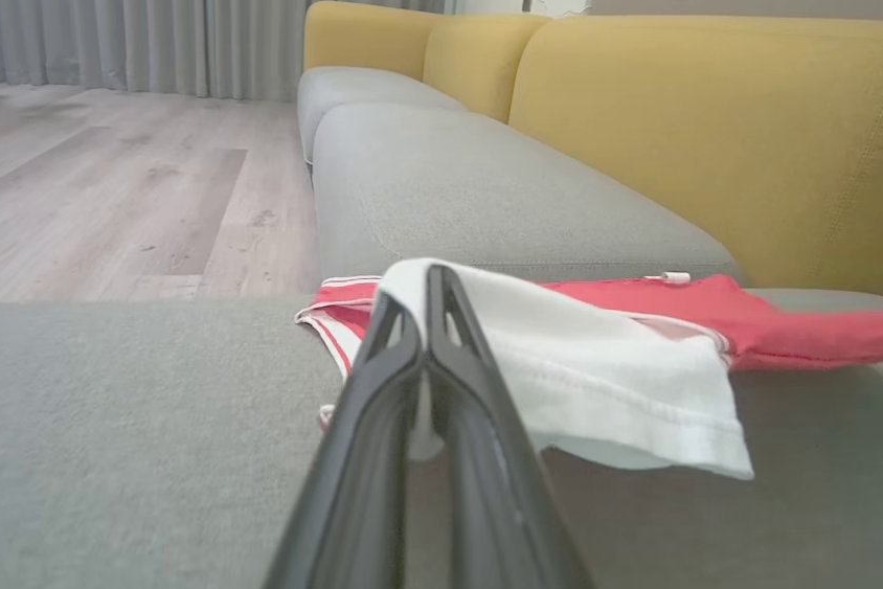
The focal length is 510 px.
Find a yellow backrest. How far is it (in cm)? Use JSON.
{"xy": [813, 132], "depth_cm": 67.4}
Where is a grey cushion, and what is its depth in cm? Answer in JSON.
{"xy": [442, 187], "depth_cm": 76.5}
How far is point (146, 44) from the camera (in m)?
3.183
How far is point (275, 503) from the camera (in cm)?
22.1
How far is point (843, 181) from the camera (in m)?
0.646
